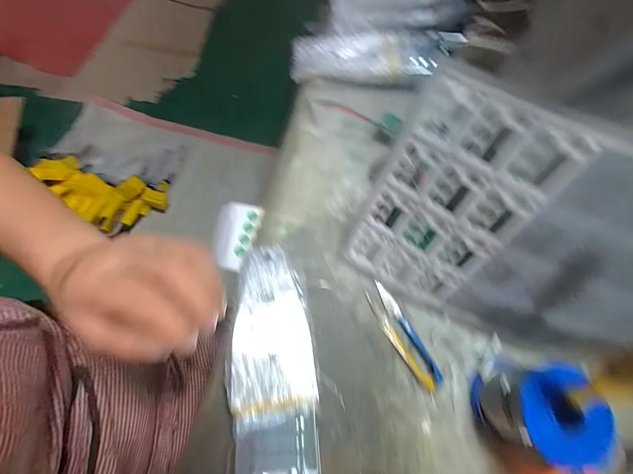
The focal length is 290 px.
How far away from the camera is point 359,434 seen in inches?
9.30

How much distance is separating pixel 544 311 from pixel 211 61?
143.7cm

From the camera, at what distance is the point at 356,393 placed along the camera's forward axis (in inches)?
9.79

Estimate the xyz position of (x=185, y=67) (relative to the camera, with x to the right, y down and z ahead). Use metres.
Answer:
(-0.577, -0.749, 1.282)

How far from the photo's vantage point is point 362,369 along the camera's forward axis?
25.5 cm

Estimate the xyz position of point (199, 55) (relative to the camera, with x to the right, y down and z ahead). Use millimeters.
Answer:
(-509, -785, 1261)

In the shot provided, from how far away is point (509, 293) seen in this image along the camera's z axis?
0.768 feet

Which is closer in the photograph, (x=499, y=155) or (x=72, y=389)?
(x=499, y=155)

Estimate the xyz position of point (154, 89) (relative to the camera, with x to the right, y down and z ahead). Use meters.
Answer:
(-0.715, -0.655, 1.288)

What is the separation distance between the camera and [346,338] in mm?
263

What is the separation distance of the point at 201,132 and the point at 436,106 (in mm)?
1259

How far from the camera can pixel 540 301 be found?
0.228 m

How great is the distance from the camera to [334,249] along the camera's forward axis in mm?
292

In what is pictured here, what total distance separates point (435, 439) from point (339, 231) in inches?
7.88

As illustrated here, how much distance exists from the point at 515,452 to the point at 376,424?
0.116m

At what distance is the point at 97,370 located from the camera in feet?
1.062

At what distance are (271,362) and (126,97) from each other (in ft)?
4.842

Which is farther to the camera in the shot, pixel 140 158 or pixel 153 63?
pixel 153 63

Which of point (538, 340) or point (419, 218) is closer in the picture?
point (419, 218)

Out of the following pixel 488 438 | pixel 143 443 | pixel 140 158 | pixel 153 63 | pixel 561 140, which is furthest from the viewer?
pixel 153 63

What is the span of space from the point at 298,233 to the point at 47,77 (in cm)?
159.2

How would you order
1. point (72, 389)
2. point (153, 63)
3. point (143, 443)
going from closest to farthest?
point (72, 389) → point (143, 443) → point (153, 63)

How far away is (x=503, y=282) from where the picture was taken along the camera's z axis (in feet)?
0.746
